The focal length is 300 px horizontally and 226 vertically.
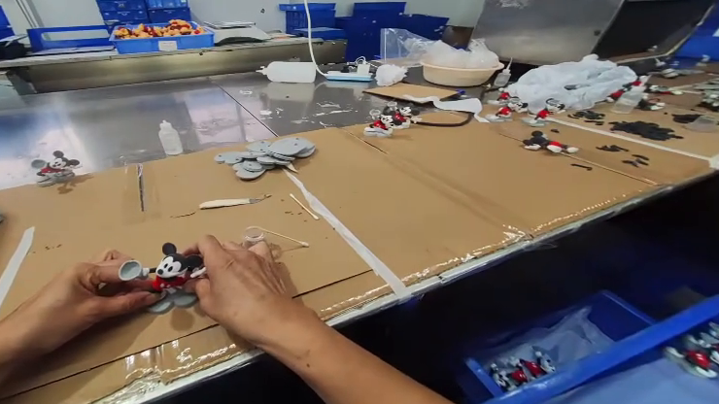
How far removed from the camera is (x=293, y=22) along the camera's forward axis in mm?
2698

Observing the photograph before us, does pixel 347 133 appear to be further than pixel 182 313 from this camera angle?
Yes

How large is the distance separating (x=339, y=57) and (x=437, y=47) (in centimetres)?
62.1

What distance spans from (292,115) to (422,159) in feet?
2.174

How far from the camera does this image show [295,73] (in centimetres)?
94.5

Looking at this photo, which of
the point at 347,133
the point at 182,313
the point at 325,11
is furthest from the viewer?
the point at 325,11

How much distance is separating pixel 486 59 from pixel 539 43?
0.578 feet

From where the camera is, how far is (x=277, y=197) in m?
0.443

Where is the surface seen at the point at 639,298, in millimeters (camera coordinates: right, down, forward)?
(797, 346, 1309)

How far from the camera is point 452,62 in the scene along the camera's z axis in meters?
0.960

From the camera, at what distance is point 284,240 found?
1.252ft

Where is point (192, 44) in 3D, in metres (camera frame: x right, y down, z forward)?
(-0.621, -0.795, 0.918)

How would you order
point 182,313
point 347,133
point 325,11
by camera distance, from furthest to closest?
point 325,11
point 347,133
point 182,313

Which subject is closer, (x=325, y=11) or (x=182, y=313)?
(x=182, y=313)

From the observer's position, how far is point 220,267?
0.260 m

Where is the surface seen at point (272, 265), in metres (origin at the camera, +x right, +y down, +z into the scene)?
(-0.086, 0.081, 0.309)

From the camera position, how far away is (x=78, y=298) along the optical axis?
0.235m

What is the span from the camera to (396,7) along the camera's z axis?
9.796 feet

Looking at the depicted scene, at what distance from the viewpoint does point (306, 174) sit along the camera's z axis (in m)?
0.503

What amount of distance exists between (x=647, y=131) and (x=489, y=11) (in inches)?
28.67

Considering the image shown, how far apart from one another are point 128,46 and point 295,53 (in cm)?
75.2

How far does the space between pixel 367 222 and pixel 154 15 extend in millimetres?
2999
